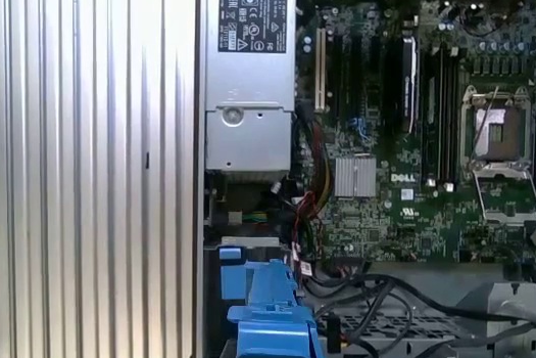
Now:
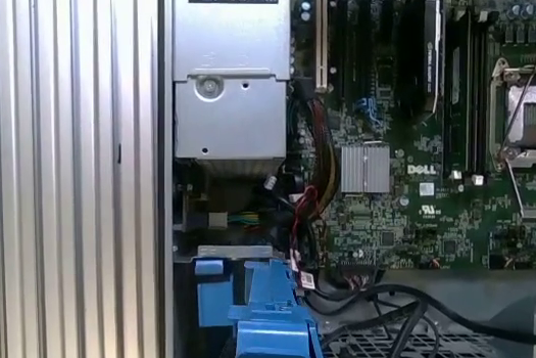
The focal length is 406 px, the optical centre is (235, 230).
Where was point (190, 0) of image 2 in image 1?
[219, 50]
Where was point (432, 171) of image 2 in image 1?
[412, 179]
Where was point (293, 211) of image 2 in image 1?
[295, 211]
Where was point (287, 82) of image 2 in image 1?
[292, 112]
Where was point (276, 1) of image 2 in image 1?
[284, 51]
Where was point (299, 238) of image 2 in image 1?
[300, 234]
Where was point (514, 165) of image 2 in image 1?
[479, 175]
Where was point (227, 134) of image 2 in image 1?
[245, 152]
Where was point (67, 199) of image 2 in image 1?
[103, 199]
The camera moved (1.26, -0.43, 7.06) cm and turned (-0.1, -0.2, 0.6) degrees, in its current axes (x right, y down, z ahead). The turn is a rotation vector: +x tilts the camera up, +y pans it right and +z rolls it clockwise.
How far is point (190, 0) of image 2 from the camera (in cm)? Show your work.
Same point in image 1: (219, 50)
Lens distortion: small
Without the rotation = (219, 50) rotated by (0.1, 0.2, -0.6) degrees = (219, 49)
Parallax in y = 49 − 0 = 49 px
Pixels from centre = 49 − 230 = -181 px
Depth = (focal length × move down − pixels from centre × move ahead) / parallax = (406 × (-0.43) − (-181) × 7.06) / 49 = (-174.58 − (-1277.86)) / 49 = 1103.28 / 49 = 22.5 cm
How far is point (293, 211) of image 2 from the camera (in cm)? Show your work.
Same point in image 1: (295, 211)
Lens distortion: small
Without the rotation = (295, 211) rotated by (0.1, 0.2, -0.6) degrees = (296, 210)
Parallax in x = 296 − 293 = 3 px, too small to triangulate
Depth ≈ 32.0 cm
